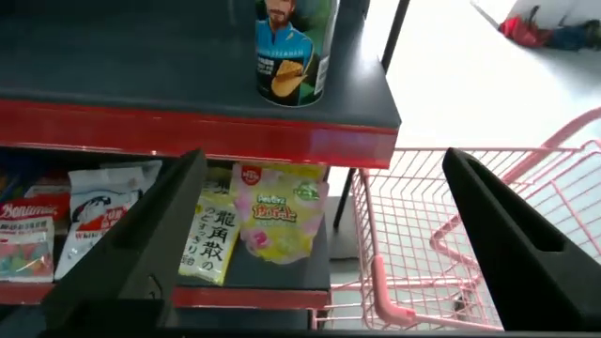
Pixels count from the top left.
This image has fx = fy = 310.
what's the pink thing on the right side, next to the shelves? a shopping cart
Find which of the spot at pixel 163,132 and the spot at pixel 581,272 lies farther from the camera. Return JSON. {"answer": "spot at pixel 163,132"}
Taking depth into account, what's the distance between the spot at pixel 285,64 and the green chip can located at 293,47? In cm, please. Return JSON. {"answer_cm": 1.6}
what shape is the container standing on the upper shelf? it's a cylinder.
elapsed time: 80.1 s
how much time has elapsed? 80.1 seconds have elapsed.
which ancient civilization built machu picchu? the inca
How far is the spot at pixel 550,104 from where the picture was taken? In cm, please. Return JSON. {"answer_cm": 225.1}
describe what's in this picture a gripper's two dark fingers frame a black shelf unit with red edges, holding a can on top and bagged snacks or candy below, with a pink wire cart beside it on a pale floor.
